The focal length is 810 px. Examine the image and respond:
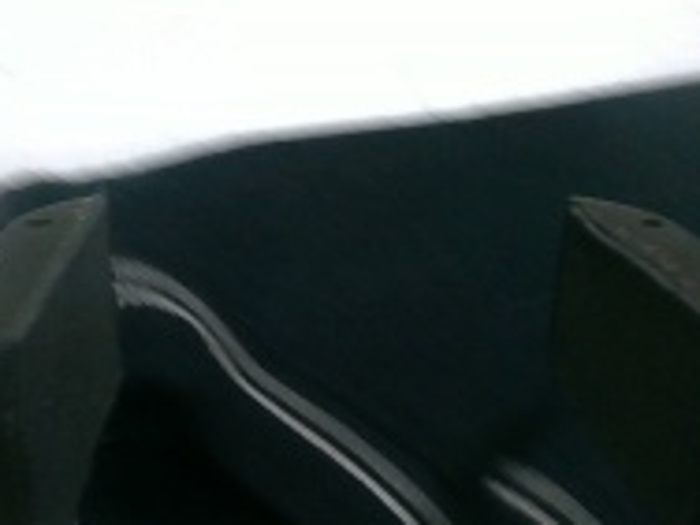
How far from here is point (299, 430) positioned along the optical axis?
0.155 m

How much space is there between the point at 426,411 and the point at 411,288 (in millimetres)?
32

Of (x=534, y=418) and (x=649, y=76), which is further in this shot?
(x=649, y=76)

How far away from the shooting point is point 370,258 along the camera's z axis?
0.191 metres

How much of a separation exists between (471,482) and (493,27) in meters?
0.158

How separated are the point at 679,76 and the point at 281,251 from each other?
0.155 meters

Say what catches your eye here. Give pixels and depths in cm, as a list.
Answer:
- striped hem (288, 407): 15.9 cm

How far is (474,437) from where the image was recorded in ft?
0.545

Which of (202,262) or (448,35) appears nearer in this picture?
(202,262)

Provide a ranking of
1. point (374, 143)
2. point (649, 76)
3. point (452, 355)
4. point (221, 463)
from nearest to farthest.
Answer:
point (221, 463) → point (452, 355) → point (374, 143) → point (649, 76)

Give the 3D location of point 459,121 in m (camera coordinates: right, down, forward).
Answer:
(0.030, -0.039, 0.231)

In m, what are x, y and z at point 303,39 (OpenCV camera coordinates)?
(-0.014, -0.065, 0.240)

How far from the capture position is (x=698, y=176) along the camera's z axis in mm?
236

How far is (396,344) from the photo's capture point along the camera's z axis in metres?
0.177

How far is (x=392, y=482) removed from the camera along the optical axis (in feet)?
0.496

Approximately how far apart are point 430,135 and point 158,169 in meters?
0.075

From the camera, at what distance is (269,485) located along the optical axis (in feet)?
0.471

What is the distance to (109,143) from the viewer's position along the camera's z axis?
0.655ft
